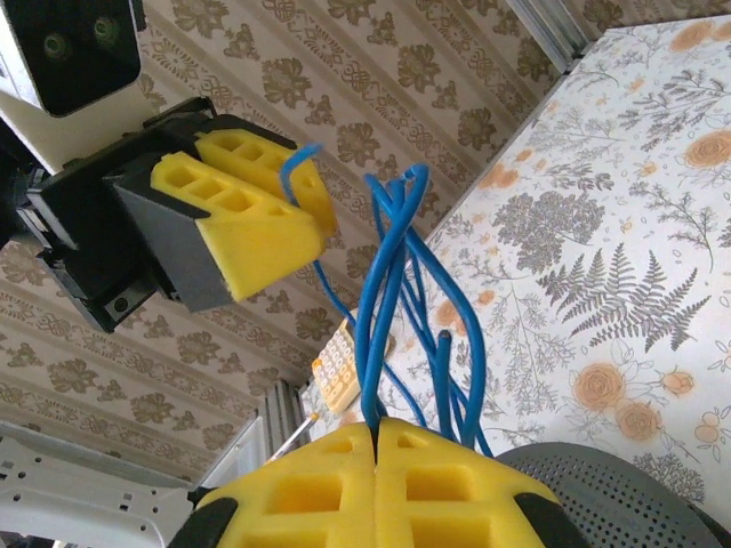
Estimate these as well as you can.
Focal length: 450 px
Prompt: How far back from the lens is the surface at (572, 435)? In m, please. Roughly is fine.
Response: 0.35 metres

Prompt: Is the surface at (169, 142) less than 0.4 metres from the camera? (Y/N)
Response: Y

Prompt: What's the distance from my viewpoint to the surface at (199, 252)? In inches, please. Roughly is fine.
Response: 6 inches

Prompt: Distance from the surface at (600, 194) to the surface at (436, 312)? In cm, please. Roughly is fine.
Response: 23 centimetres

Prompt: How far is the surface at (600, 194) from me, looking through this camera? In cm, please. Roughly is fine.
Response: 47 centimetres

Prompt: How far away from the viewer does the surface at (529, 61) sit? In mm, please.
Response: 695 millimetres

